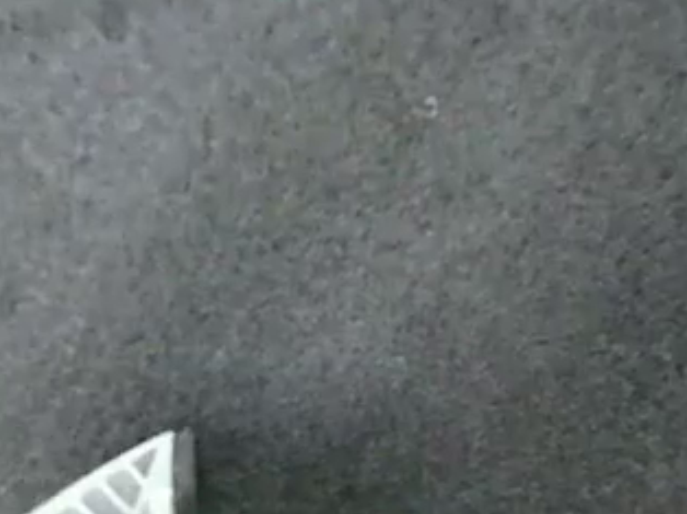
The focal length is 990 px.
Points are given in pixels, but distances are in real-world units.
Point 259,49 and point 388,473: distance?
5.2 cm
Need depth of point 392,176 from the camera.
11.4 cm
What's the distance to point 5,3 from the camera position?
10.5 cm
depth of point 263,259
11.4 cm
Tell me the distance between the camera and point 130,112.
10.8 cm
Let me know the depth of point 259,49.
11.0 cm
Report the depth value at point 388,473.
12.1 cm
